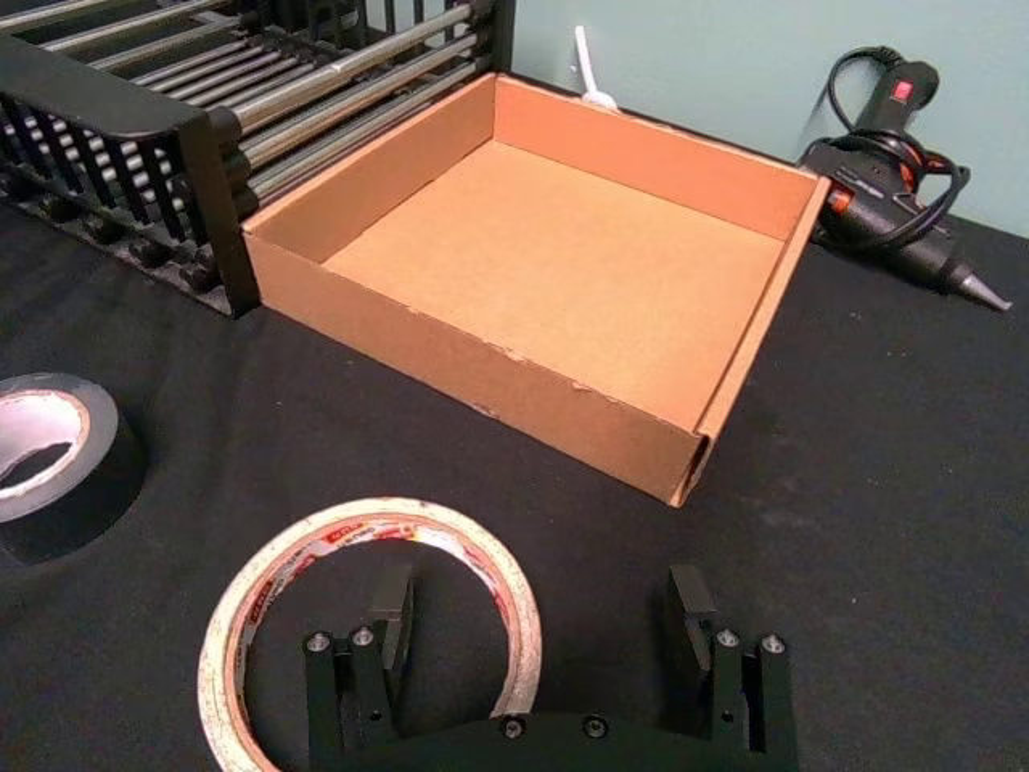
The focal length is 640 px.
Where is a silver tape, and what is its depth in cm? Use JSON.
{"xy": [97, 484], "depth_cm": 19.3}
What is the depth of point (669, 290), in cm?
30.4
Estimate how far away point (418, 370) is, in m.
0.25
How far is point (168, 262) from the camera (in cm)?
28.8
